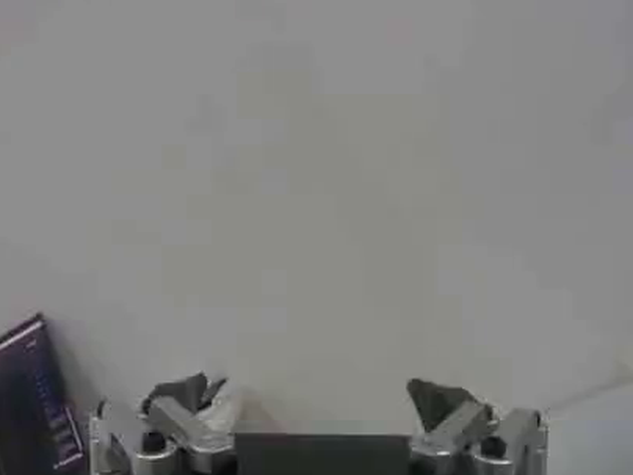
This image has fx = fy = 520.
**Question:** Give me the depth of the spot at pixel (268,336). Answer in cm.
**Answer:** 74.8 cm or so.

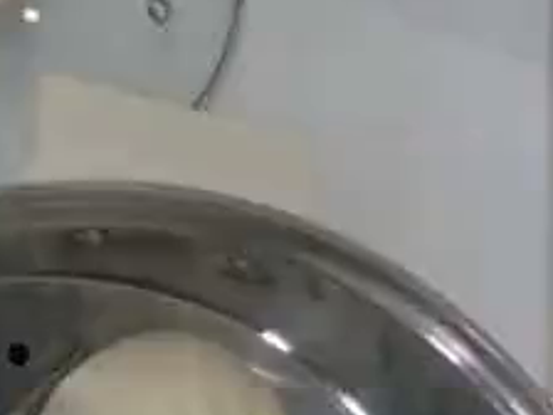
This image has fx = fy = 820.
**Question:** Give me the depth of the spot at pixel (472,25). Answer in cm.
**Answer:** 56.5 cm or so.

